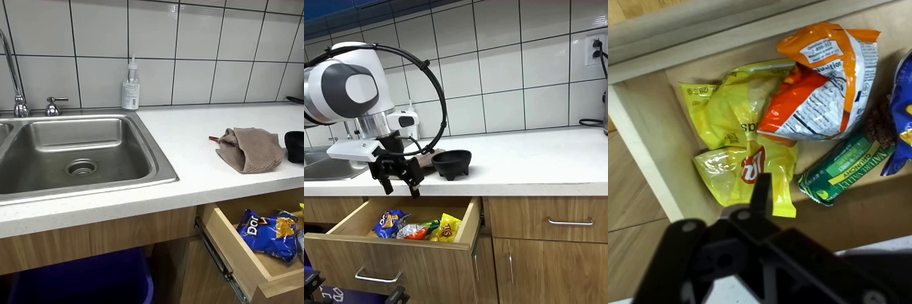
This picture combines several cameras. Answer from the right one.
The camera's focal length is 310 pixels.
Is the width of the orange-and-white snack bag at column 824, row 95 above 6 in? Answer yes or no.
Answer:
No.
